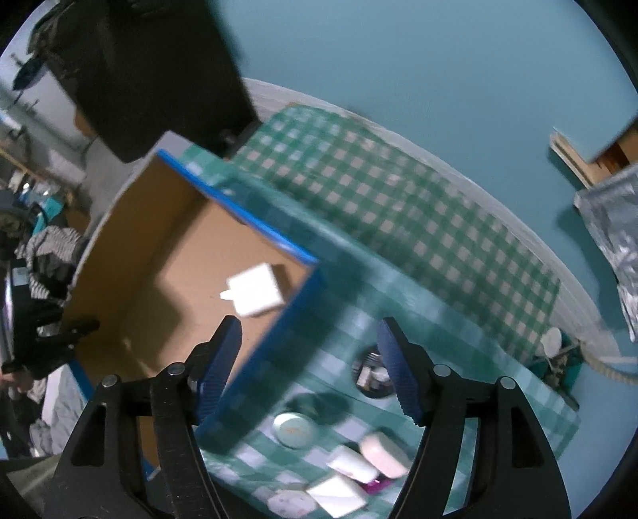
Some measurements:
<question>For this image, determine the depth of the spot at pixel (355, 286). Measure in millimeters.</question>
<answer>About 270 millimeters.</answer>
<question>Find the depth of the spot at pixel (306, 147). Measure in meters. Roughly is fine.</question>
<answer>Estimated at 0.72 meters.</answer>
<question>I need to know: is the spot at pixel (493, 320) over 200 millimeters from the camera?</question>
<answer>Yes</answer>
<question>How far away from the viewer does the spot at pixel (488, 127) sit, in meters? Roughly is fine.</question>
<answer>It's 0.38 meters away.</answer>
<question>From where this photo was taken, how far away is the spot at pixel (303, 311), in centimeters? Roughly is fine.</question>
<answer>Its depth is about 27 centimeters.</answer>
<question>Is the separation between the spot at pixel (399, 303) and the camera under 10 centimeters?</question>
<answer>No</answer>
